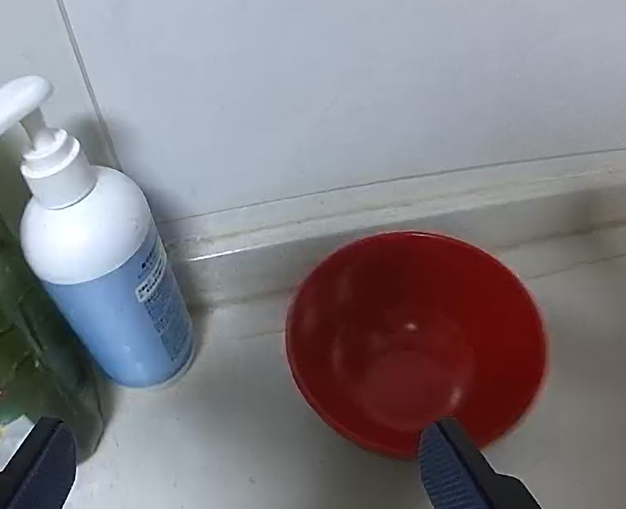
Q: How far is point <507, 141> beyond point <554, 480> as seen from the camera (centimeters)? Just the number.
A: 6.3
Q: how far away is point <554, 480> from point <325, 372>
Report lengths in centimeters. Just the number.
A: 14.0
Q: Compute the depth of point <325, 372> in camera coordinates. Report lengths in centimeters. Just the number.
A: 24.7
Q: What's nearer the camera in this picture, point <228, 296> or point <549, 53>?
A: point <549, 53>
Q: Camera distance of point <264, 470> (centimeters)? Just the number.
A: 24.7
Q: Tell me the distance from the viewpoint to point <515, 70>. Report lengths in centimeters. Just the number.
A: 26.1
Q: Distance of point <515, 70> relative to point <549, 53> (centimeters)? Just the number.
A: 2.5
Q: Could you tell me how far apart point <507, 141> and point <228, 296> really are (centimeters)? Just the number.
A: 20.0
